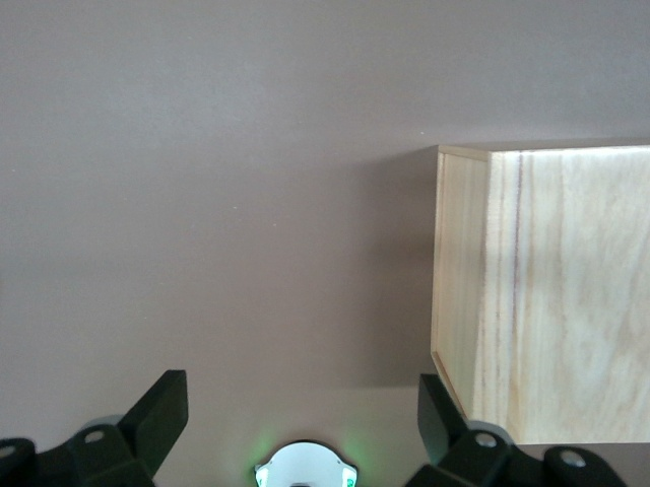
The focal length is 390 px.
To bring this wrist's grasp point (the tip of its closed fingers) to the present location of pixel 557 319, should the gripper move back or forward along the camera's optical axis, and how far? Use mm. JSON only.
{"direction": "forward", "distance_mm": 255}

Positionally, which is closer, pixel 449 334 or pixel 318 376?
pixel 449 334

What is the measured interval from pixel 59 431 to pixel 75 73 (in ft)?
2.10

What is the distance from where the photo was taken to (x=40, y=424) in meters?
0.73

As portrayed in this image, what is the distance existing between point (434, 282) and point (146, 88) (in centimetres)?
52.1

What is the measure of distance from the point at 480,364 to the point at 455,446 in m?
0.36

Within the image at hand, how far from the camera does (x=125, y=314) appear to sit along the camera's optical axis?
663mm

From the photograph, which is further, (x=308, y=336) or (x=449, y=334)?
(x=308, y=336)

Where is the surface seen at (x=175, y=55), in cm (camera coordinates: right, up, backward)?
(-21.4, 27.0, -54.7)

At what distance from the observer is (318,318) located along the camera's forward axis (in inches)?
25.85

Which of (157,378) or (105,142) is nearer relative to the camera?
(105,142)

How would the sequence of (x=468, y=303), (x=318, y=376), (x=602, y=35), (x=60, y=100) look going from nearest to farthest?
(x=468, y=303) < (x=602, y=35) < (x=60, y=100) < (x=318, y=376)

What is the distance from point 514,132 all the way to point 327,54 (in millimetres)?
289

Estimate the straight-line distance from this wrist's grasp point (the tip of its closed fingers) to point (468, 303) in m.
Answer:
0.34

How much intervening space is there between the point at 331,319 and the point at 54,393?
0.53m

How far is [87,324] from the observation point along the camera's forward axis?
2.197 ft

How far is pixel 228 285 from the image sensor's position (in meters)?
0.64

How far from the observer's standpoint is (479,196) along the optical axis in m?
0.41

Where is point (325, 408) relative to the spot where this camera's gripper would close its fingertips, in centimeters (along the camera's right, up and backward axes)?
(0.5, -22.7, -54.2)

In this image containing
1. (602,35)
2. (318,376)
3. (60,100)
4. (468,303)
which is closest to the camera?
(468,303)

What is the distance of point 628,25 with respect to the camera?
525 mm

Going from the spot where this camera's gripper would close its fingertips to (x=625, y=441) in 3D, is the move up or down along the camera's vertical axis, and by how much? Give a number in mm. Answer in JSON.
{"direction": "down", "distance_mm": 168}

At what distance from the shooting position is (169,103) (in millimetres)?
566

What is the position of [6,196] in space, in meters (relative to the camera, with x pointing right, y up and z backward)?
(-0.502, 0.081, -0.609)

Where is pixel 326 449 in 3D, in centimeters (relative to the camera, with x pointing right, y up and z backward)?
(-0.3, -37.1, -71.9)

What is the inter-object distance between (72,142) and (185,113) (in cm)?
18.0

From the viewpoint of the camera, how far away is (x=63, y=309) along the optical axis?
2.176 feet
